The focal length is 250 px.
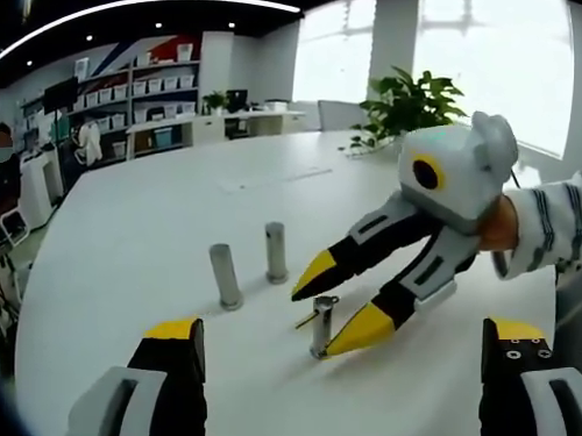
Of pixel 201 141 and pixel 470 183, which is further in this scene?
pixel 201 141

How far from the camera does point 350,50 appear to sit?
285.2cm

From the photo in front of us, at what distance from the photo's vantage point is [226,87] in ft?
16.002

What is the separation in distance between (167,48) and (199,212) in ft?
18.571

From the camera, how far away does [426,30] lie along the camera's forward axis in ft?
5.973

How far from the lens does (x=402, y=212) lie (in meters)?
0.180

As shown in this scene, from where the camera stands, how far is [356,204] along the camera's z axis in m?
0.447

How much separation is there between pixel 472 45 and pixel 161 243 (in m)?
2.848

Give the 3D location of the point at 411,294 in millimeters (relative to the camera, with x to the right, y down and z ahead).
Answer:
(75, 50, 138)

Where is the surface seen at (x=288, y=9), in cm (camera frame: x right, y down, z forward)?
(-27.2, -365.2, 320.1)

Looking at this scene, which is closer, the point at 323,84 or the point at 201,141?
the point at 201,141

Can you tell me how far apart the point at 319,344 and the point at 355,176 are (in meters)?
0.500

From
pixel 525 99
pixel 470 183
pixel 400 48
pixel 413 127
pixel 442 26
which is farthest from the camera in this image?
pixel 400 48

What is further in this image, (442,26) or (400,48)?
(400,48)

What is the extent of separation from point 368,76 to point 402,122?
2.471 metres

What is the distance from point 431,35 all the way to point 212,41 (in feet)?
15.020

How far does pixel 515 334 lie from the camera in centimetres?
5.9

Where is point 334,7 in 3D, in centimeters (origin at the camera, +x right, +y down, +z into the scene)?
(49.4, -336.7, 281.6)

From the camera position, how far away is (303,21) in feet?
11.358

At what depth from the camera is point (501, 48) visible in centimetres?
123.6

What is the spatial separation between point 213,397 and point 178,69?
18.661ft

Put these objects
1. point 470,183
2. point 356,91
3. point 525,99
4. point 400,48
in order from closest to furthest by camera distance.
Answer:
point 470,183
point 525,99
point 400,48
point 356,91

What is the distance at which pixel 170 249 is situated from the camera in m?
0.315
